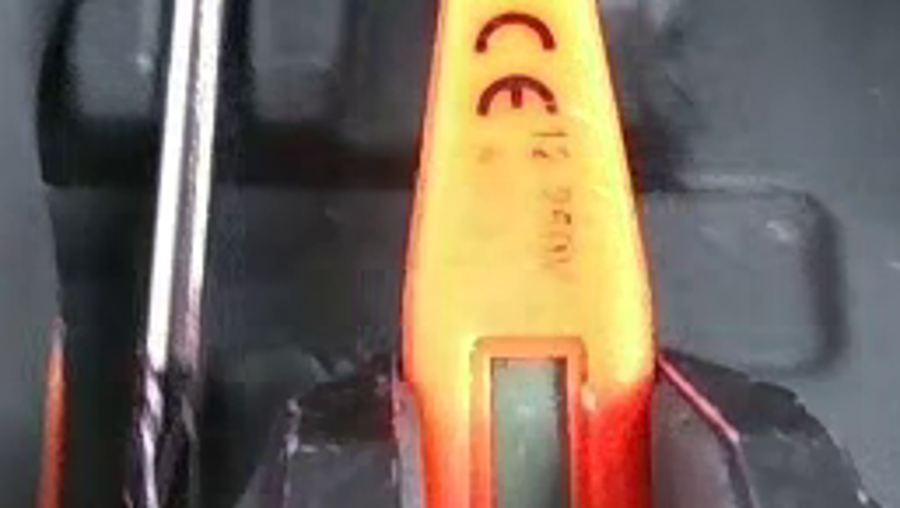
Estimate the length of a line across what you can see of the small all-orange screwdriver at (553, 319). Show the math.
True size: about 1.6 cm
Edges: (406, 324), (651, 317)
Size in pixels = sqrt((651 - 406)^2 + (324 - 317)^2) = 245 px
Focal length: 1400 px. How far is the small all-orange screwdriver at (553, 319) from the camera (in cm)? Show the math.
Depth = focal length * true size / size in pixels = 1400 * 1.6 / 245 = 9.1 cm
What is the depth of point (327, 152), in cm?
12.5
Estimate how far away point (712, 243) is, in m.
0.13
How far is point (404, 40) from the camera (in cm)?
12.7
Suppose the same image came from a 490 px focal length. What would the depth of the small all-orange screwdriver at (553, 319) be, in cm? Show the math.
Depth = focal length * true size / size in pixels = 490 * 1.6 / 245 = 3.2 cm
